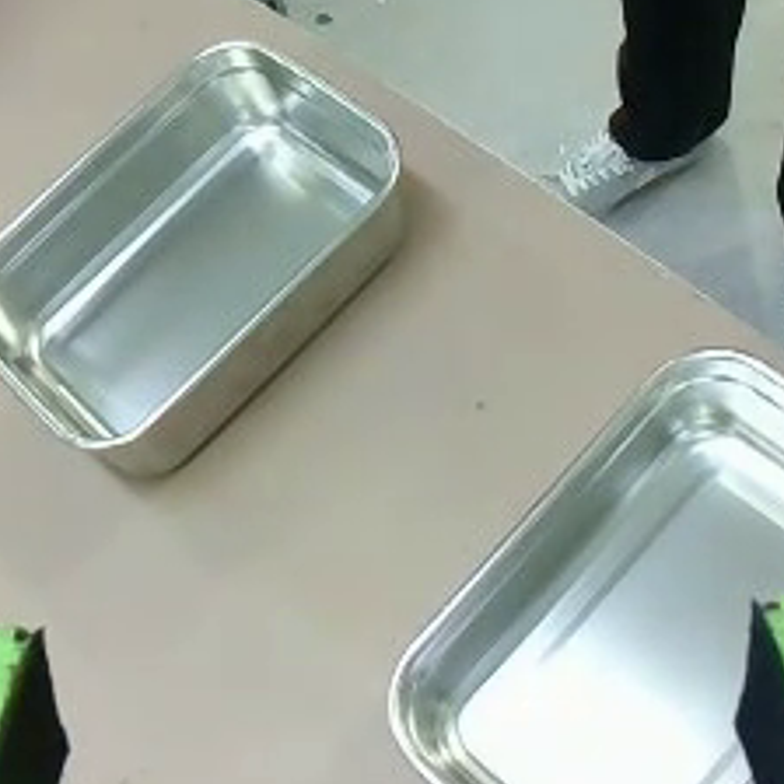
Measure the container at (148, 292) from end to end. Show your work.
Actual size: about 18.9 cm
Edge pixels: (34, 407), (344, 98)
Size in the image = sqrt((344 - 34)^2 + (407 - 98)^2) = 438 px
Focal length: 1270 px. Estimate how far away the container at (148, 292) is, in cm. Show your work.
Depth = focal length * actual size / size in the image = 1270 * 18.9 / 438 = 54.8 cm
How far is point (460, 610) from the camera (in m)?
0.418
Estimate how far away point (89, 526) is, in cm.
52.7
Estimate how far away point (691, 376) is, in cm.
43.8
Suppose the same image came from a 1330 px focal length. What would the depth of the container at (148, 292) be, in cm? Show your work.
Depth = focal length * actual size / size in the image = 1330 * 18.9 / 438 = 57.4 cm
